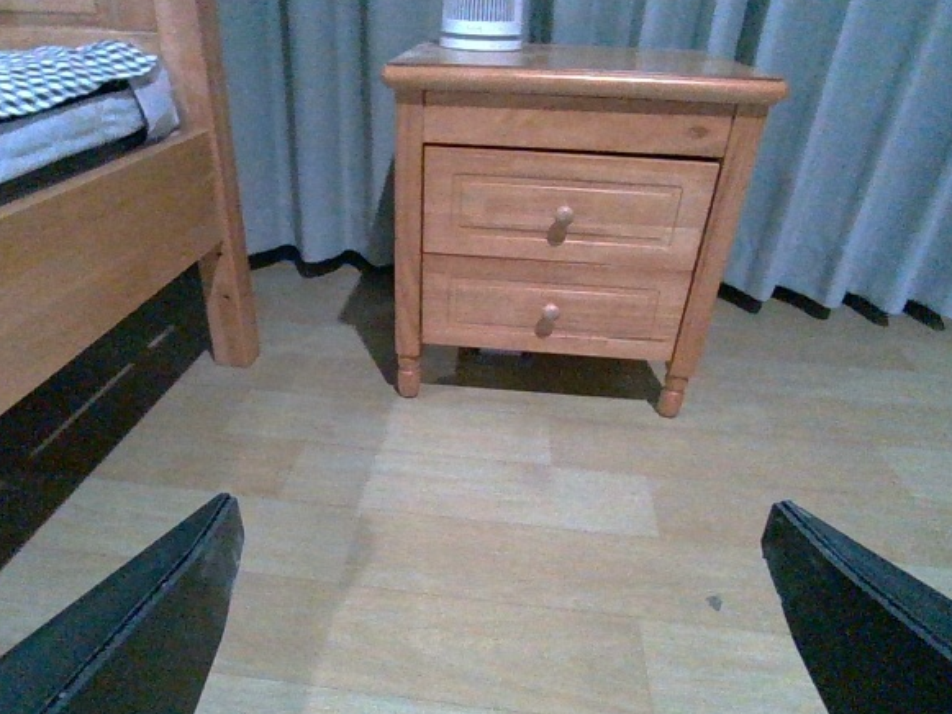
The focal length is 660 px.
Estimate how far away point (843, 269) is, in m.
1.24
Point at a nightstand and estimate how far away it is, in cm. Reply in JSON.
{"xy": [571, 179], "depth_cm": 84.2}
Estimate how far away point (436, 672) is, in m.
0.63
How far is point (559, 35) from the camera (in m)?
1.04
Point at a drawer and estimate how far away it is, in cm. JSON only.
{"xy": [495, 203], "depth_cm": 86.7}
